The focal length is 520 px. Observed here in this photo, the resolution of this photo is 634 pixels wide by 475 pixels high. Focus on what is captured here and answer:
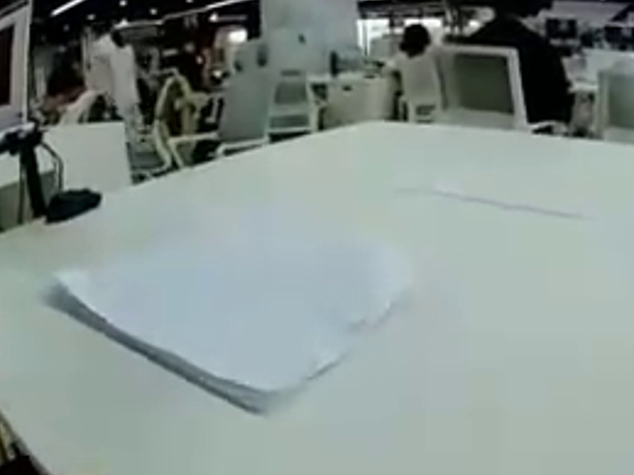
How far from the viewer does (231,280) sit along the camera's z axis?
47.3 centimetres

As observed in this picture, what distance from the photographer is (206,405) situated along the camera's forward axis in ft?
0.985

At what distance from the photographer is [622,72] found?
2.104 metres

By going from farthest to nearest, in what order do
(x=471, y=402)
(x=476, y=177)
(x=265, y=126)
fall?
1. (x=265, y=126)
2. (x=476, y=177)
3. (x=471, y=402)

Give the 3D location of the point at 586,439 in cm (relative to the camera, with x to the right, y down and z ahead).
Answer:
(14.1, 10.7, 23.1)

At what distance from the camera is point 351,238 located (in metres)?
0.551

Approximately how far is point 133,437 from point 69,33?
6.554 meters

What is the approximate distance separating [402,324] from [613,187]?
0.515 meters

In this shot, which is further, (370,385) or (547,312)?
(547,312)

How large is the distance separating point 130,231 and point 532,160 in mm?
681

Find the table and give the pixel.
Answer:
(627, 405)

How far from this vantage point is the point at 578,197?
64.1cm

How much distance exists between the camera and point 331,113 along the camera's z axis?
3898 mm

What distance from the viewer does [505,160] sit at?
88.0 cm

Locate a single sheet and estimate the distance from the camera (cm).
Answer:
[490,201], 64.4 cm

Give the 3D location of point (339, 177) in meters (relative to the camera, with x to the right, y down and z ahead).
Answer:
(0.035, -0.097, 0.828)

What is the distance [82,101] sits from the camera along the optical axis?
332.1 cm

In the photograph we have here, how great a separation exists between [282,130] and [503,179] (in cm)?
314.3

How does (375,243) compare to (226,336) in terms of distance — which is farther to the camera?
(375,243)
